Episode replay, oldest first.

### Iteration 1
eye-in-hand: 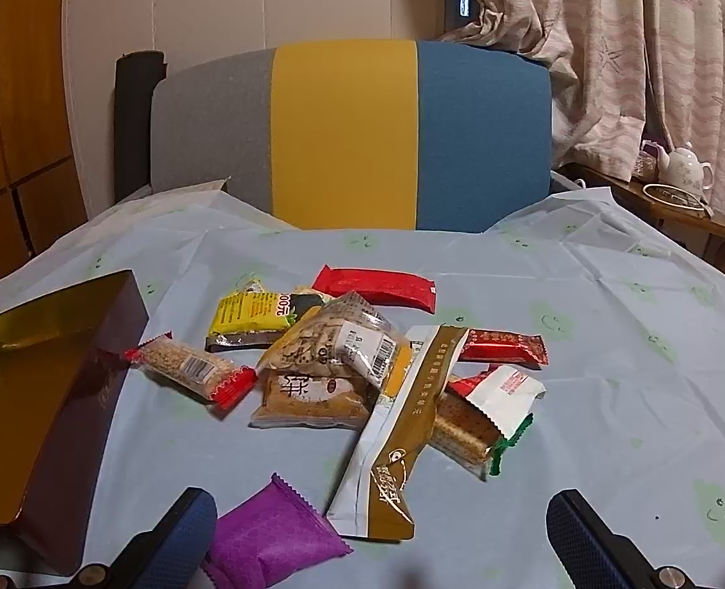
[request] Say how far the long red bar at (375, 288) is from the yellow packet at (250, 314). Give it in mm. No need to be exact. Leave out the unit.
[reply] 118
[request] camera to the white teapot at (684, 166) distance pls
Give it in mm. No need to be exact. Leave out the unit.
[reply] 825
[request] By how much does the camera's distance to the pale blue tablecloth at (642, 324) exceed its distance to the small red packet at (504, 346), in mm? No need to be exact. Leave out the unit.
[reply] 54

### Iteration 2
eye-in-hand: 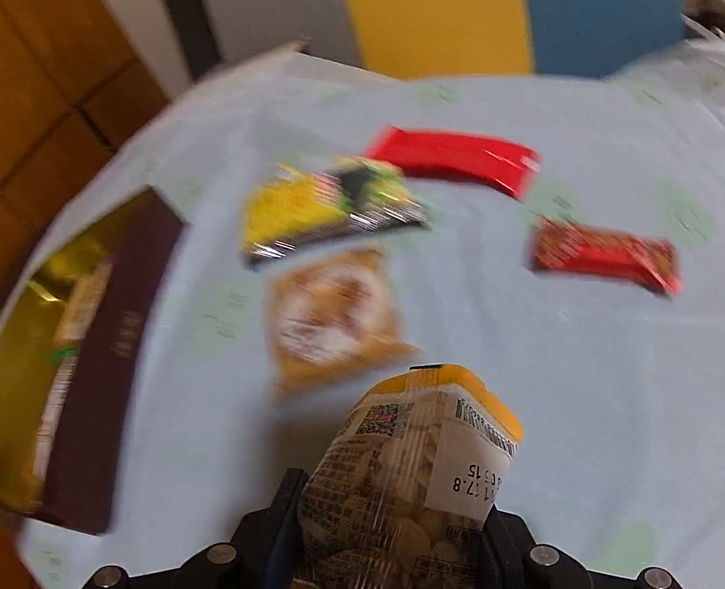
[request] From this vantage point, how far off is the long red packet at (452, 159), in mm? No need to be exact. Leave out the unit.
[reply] 247
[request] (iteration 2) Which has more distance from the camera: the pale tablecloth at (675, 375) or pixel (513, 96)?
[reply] pixel (513, 96)
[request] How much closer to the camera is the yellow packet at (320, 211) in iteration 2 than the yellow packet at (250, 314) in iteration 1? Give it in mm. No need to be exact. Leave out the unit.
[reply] 68
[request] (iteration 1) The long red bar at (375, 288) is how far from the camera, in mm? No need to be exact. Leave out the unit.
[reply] 363
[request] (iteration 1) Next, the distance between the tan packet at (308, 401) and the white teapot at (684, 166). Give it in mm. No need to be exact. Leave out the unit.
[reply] 1223
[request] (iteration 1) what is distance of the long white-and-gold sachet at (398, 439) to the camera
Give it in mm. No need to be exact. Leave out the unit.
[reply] 194
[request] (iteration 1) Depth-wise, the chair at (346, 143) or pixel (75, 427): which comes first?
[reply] pixel (75, 427)
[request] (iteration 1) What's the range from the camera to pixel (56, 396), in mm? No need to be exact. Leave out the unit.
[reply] 260
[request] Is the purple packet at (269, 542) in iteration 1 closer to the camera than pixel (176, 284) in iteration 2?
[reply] Yes
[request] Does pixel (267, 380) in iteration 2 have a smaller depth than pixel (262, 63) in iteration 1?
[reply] Yes
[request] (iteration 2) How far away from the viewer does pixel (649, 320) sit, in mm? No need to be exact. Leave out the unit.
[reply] 154
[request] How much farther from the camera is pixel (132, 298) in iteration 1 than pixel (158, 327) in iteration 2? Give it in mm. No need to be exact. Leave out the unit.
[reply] 64
